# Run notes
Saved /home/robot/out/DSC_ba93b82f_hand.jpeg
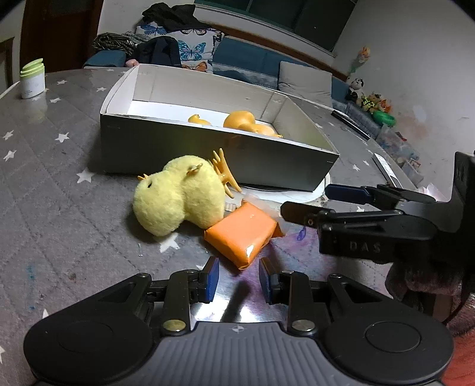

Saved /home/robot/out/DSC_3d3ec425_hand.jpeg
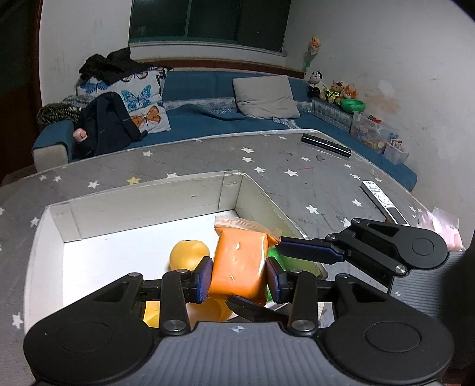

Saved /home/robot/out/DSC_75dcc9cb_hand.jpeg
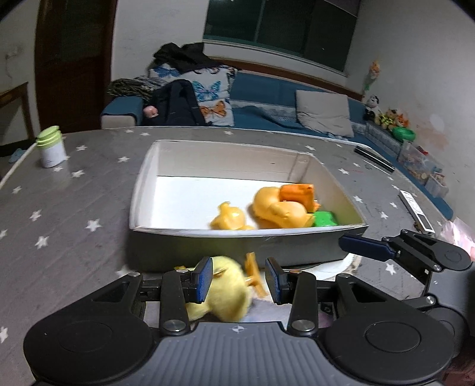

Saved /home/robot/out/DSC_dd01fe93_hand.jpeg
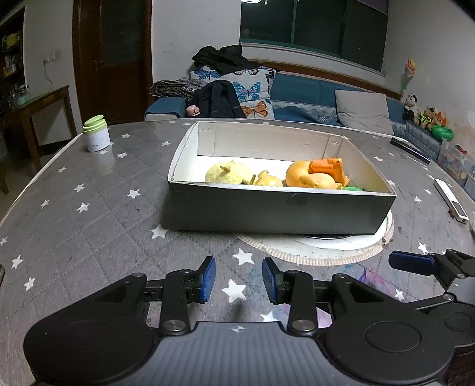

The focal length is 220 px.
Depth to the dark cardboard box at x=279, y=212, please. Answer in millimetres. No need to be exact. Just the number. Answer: 238
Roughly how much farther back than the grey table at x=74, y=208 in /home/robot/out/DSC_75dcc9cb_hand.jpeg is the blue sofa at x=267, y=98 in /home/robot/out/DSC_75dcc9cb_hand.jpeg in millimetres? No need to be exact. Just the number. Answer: 1528
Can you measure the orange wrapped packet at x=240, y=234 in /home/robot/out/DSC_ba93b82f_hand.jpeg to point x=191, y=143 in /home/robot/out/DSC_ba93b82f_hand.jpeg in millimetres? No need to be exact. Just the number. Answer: 96
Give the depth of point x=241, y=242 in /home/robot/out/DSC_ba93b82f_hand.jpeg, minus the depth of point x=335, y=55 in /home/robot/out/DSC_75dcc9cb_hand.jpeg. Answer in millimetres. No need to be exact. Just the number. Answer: -2118
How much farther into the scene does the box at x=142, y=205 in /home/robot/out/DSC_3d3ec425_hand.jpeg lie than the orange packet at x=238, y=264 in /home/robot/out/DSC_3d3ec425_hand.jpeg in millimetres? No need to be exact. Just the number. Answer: 115
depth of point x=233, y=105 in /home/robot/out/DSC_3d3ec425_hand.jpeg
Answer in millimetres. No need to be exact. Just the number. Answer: 1841
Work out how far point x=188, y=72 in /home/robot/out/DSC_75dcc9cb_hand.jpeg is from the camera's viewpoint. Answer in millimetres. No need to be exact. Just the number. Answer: 1328
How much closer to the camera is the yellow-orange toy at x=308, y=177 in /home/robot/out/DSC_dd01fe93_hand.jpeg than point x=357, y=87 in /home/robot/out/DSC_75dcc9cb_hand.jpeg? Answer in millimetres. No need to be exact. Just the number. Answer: 1998
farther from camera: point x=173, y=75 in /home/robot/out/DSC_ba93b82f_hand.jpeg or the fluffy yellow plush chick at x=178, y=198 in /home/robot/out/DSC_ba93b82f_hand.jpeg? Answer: point x=173, y=75 in /home/robot/out/DSC_ba93b82f_hand.jpeg
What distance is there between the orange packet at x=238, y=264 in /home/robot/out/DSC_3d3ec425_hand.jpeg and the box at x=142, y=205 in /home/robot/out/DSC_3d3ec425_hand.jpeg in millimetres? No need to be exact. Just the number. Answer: 176
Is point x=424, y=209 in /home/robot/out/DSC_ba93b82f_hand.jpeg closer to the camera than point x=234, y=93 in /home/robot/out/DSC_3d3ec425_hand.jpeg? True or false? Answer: true
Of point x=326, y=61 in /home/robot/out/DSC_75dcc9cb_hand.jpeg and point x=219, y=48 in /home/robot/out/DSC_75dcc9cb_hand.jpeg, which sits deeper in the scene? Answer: point x=326, y=61 in /home/robot/out/DSC_75dcc9cb_hand.jpeg
